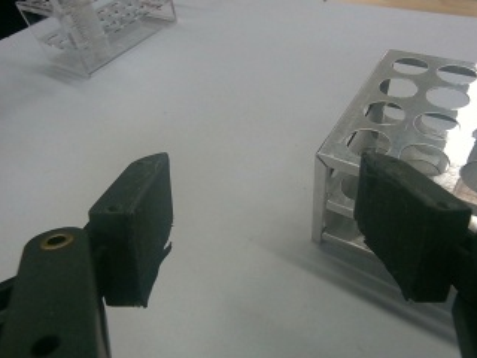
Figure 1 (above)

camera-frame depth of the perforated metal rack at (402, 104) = 6in
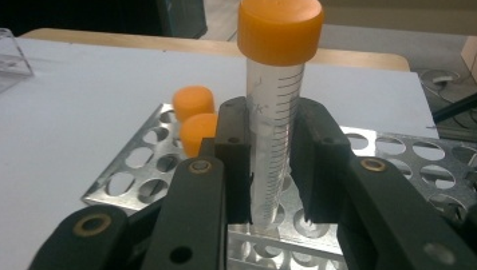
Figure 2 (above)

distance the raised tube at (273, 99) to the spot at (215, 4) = 125in
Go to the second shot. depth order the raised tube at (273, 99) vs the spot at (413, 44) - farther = the spot at (413, 44)
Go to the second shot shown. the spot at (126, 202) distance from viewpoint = 7in
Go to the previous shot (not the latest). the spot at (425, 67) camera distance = 7in
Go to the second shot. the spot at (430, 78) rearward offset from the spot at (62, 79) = 47in
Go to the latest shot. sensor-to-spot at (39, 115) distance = 15in
